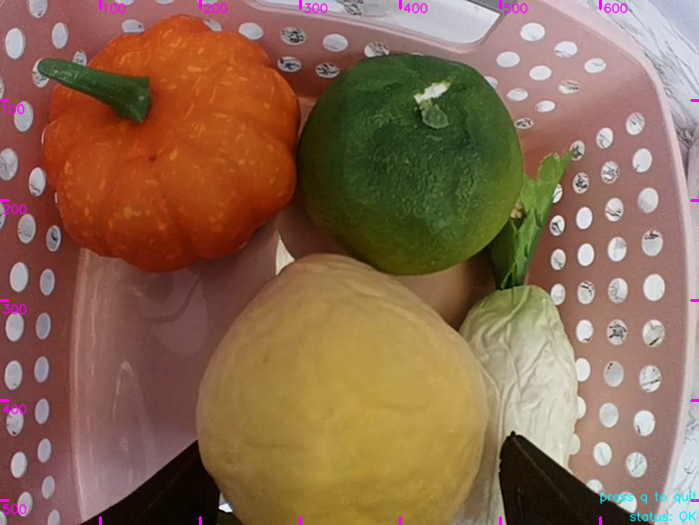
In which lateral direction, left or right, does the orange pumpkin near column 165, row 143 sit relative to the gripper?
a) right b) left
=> b
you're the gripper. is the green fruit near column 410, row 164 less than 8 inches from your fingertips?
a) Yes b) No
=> a
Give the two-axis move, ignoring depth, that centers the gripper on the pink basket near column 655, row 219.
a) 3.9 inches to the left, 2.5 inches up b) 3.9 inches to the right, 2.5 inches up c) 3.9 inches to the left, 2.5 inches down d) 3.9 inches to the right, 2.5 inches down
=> b
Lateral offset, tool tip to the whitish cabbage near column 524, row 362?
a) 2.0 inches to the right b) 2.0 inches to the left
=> a
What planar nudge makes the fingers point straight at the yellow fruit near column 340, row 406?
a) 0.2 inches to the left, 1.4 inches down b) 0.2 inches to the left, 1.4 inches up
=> b
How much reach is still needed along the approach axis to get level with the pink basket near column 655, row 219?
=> 1.1 inches.
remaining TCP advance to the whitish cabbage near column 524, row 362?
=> 0.8 inches.
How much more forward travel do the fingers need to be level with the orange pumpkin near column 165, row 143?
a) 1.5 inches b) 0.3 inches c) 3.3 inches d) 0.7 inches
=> d
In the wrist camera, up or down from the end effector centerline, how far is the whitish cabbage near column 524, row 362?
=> 0.7 inches up.
